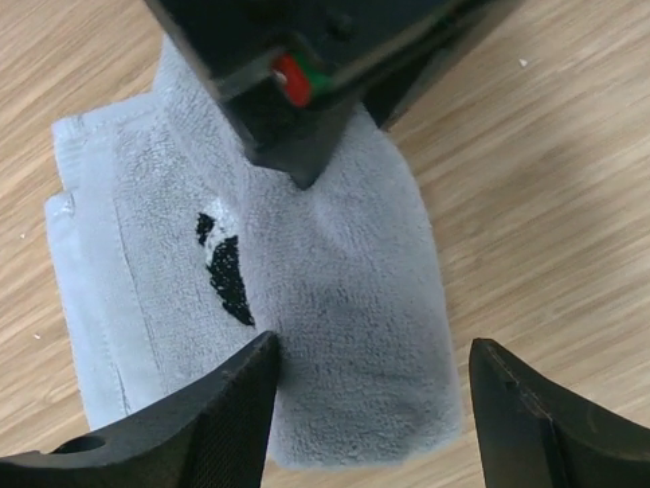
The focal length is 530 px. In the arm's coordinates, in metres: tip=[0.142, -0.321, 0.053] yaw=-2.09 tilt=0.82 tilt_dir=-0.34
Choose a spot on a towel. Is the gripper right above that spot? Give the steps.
Towel: pixel (196, 250)
Spot straight below the gripper: (383, 347)
Error right in the picture ≈ -0.072 m
Error up in the picture ≈ 0.028 m
Picture right, in the arm's axes = (cos(yaw), sin(yaw)) = (cos(-2.09), sin(-2.09)) = (-0.496, -0.868)
Picture up, in the arm's axes = (-sin(yaw), cos(yaw)) = (0.868, -0.496)
Move = error right · picture right + error up · picture up = -0.072 · (-0.496, -0.868) + 0.028 · (0.868, -0.496) = (0.060, 0.049) m
Goal = tip + move = (0.142, -0.321) + (0.060, 0.049) = (0.202, -0.272) m
Length of the move = √(0.060² + 0.049²) = 0.077 m
Lined up (within 0.02 m)? 0.077 ≥ 0.02, so no
